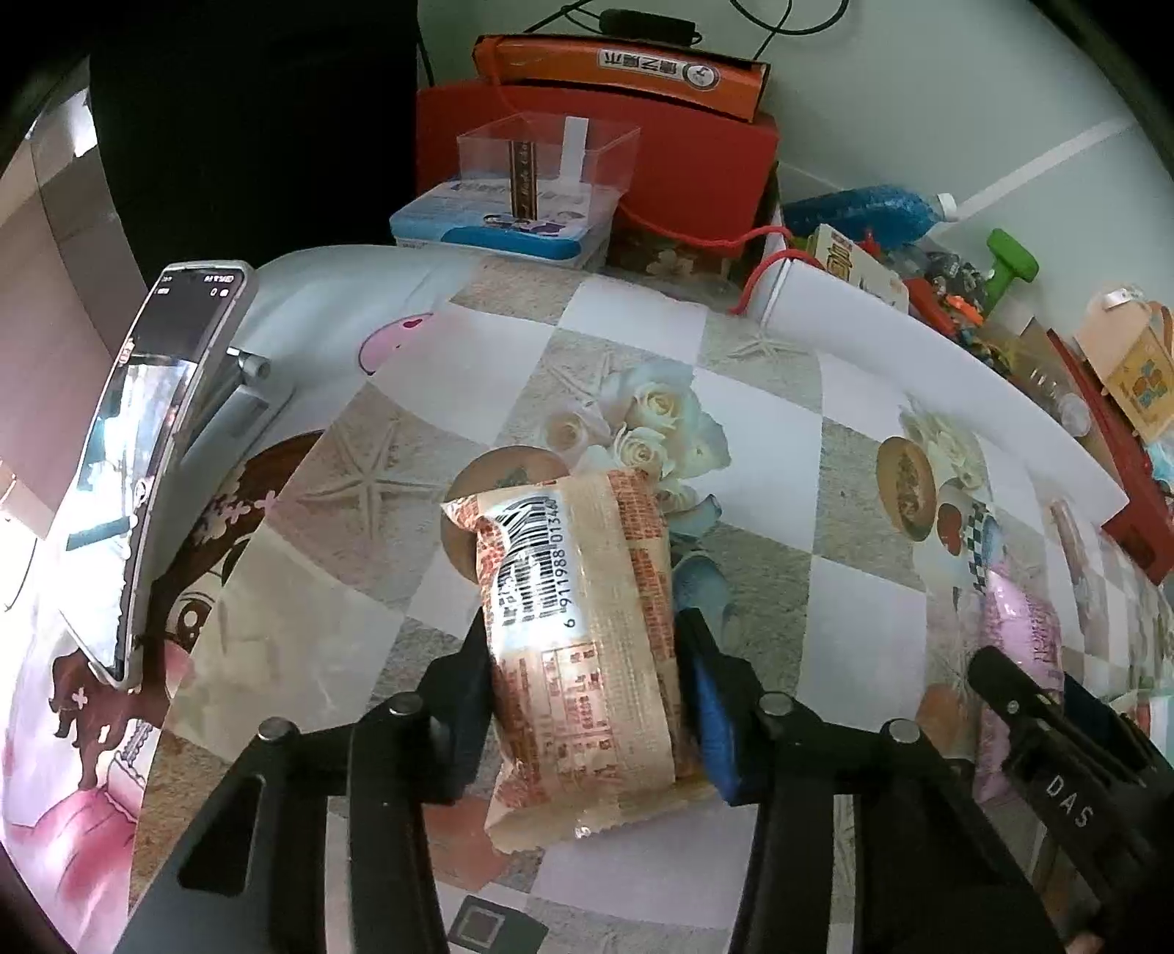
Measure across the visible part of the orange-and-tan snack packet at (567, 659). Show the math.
Physical span ≈ 4.1 cm
Edge pixels: (494, 669), (673, 645)
Apparent span = √((673 - 494)² + (669 - 645)²) = 181 px
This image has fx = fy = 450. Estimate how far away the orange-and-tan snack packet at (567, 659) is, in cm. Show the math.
Distance from the camera = focal length · physical span / apparent span = 450 · 4.1 / 181 = 10.2 cm
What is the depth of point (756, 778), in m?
0.06
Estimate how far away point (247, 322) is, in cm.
18.6
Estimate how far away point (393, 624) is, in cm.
12.1
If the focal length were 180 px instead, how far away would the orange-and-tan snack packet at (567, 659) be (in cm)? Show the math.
Distance from the camera = focal length · physical span / apparent span = 180 · 4.1 / 181 = 4.1 cm
